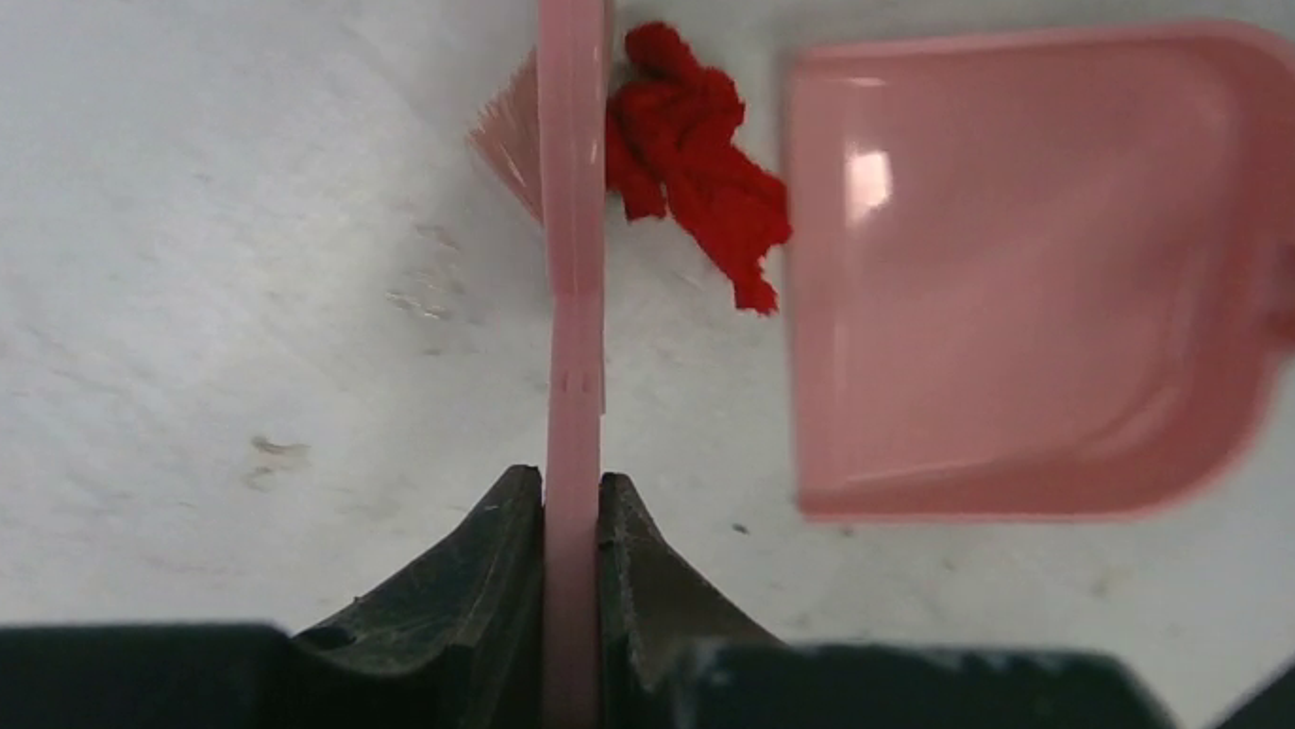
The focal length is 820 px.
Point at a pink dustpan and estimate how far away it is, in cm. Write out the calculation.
Location: (1069, 271)
Opposite edges: (1083, 31), (1109, 513)
Apparent size = sqrt((1109 - 1083)**2 + (513 - 31)**2) = 483 px
Real size ~ 15.8 cm
Depth = focal length * real size / apparent size = 820 * 15.8 / 483 = 26.8 cm
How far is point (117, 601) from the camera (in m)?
0.249
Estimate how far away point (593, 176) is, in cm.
12.6
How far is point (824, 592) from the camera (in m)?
0.285
